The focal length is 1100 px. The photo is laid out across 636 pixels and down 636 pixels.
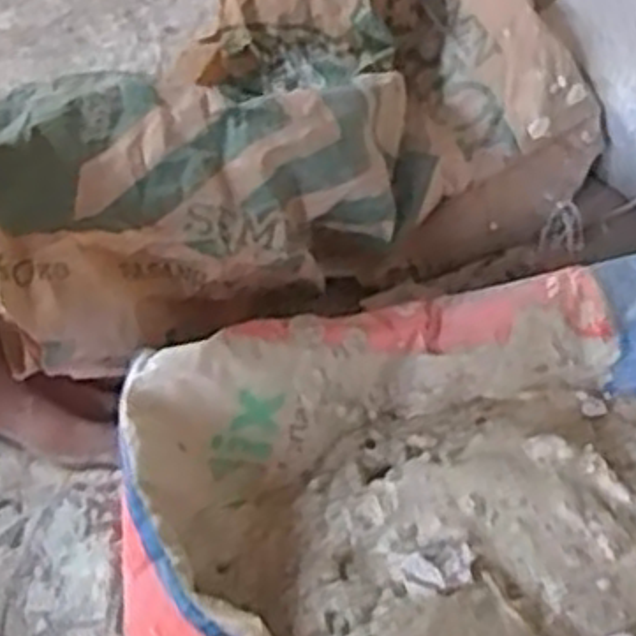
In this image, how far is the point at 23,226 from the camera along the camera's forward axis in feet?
2.045

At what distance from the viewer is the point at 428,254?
0.811 metres

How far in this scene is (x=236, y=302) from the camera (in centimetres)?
72.0

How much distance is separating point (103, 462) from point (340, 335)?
0.595 ft

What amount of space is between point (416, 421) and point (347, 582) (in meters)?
0.109

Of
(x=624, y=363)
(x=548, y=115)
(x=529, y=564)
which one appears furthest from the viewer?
(x=548, y=115)

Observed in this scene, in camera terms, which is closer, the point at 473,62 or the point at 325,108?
the point at 325,108

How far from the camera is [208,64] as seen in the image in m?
0.853

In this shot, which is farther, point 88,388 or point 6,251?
point 88,388

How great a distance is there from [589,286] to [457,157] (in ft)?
0.491

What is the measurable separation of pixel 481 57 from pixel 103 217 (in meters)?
0.327

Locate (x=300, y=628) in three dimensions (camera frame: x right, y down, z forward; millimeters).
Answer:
(-9, 151, 566)

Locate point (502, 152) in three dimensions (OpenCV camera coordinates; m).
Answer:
(0.130, -0.117, 0.763)

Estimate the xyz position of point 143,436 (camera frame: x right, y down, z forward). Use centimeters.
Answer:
(-9.1, 6.0, 58.6)

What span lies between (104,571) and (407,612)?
17.8cm

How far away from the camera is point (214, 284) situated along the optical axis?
0.684m

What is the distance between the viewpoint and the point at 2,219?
61.8 centimetres

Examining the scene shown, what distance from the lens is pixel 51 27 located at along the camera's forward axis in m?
0.985

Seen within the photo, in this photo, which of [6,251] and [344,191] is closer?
[6,251]

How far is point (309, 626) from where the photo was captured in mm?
564

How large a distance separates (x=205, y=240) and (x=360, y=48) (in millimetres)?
261

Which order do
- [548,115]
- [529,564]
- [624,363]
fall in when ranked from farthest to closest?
[548,115]
[624,363]
[529,564]

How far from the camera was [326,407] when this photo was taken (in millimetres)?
636
